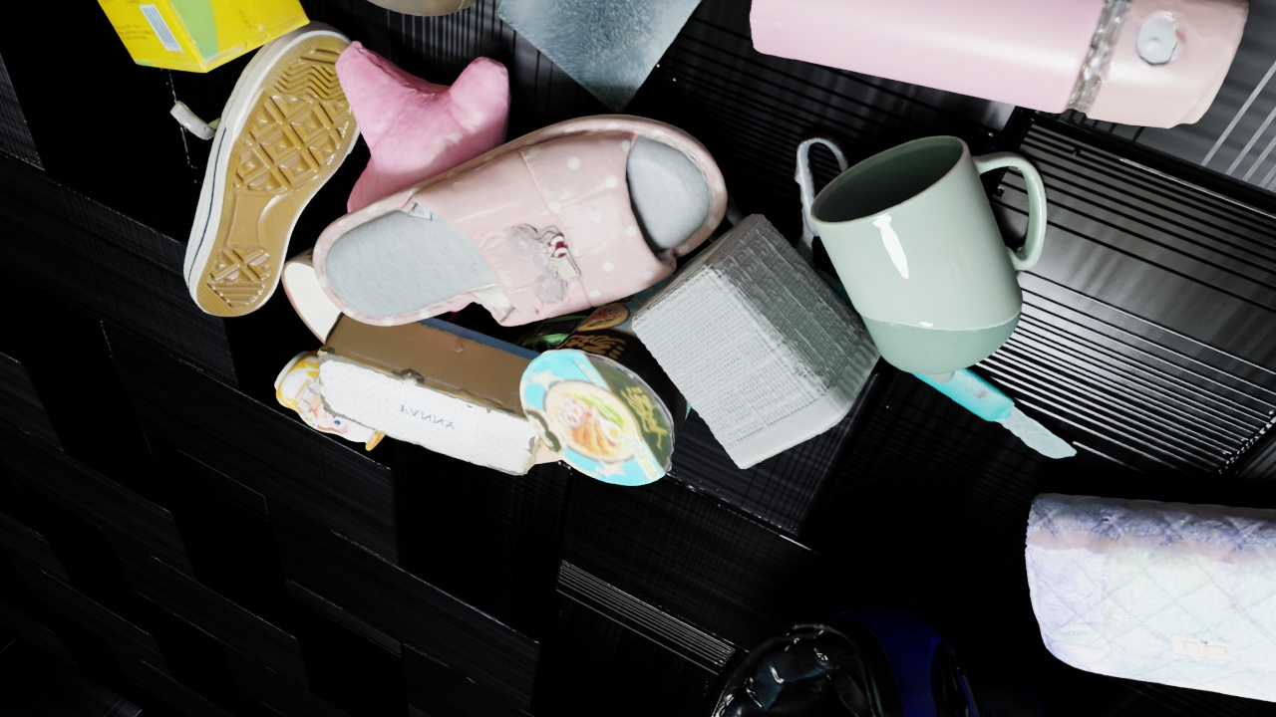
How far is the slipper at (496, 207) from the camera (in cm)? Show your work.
Edges: (340, 311), (707, 150)
Actual span across the line of sight ≈ 24.7 cm
Span in the image = √((707 - 340)² + (311 - 150)²) = 401 px
Focal length ≈ 910 px
Distance from the camera = focal length × actual span / span in the image = 910 × 24.7 / 401 = 56.1 cm
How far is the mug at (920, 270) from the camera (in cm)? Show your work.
Edges: (803, 237), (1045, 237)
Actual span across the line of sight ≈ 12.9 cm
Span in the image = 1045 - 803 = 242 px
Distance from the camera = focal length × actual span / span in the image = 910 × 12.9 / 242 = 48.5 cm
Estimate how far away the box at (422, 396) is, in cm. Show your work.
Edges: (318, 379), (556, 456)
Actual span across the line of sight ≈ 18.5 cm
Span in the image = √((556 - 318)² + (456 - 379)²) = 250 px
Distance from the camera = focal length × actual span / span in the image = 910 × 18.5 / 250 = 67.3 cm
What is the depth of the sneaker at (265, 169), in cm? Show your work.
Edges: (324, 24), (208, 313)
Actual span across the line of sight ≈ 22.5 cm
Span in the image = √((324 - 208)² + (313 - 24)²) = 311 px
Distance from the camera = focal length × actual span / span in the image = 910 × 22.5 / 311 = 65.8 cm
